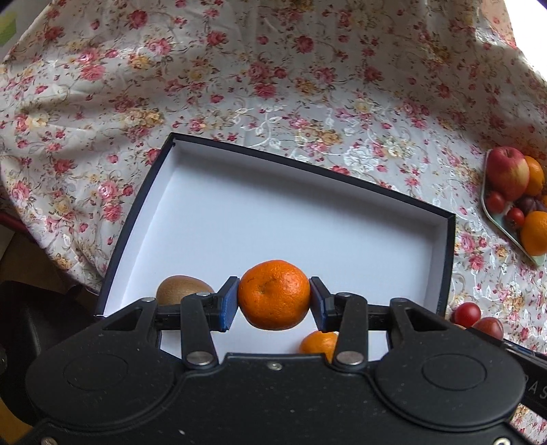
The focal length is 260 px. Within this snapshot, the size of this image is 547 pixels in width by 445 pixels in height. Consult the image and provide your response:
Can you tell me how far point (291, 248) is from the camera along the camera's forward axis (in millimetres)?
251

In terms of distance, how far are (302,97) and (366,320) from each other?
12.71 inches

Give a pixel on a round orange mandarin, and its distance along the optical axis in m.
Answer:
[273,295], 0.120 m

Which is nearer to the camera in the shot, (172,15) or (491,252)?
(172,15)

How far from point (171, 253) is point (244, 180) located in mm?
111

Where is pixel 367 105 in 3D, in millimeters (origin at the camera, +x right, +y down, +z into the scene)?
(131, -169, 326)

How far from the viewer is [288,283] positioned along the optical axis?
12.2 cm

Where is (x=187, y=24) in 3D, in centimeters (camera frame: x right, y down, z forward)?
(-10.8, -24.0, 22.6)

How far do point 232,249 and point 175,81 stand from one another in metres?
0.23

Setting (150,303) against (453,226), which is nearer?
(150,303)

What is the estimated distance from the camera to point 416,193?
0.28m

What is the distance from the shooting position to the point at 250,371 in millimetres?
56

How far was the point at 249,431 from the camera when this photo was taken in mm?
38

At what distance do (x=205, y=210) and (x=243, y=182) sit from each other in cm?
5.0

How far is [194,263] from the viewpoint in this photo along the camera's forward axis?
246mm

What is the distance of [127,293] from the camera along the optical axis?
0.23m

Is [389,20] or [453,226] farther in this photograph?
[389,20]

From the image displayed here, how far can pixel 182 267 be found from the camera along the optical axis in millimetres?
245
